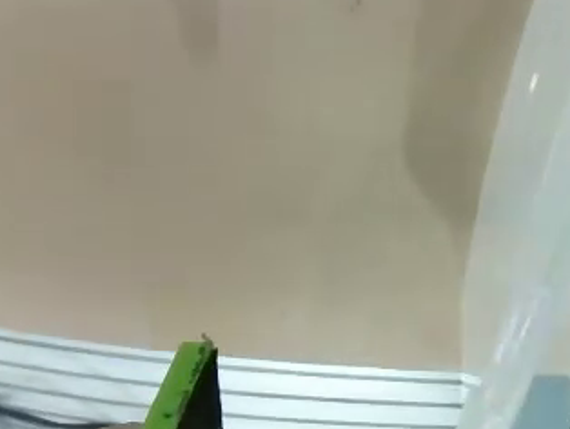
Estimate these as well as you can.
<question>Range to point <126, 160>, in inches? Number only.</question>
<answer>8.3</answer>
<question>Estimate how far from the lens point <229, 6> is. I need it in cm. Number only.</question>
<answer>18.0</answer>
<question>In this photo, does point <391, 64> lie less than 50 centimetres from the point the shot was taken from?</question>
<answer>yes</answer>
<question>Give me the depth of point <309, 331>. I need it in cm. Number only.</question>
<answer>25.4</answer>
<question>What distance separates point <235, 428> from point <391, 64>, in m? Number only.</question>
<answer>0.419</answer>
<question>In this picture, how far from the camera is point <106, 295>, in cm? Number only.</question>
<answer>24.9</answer>
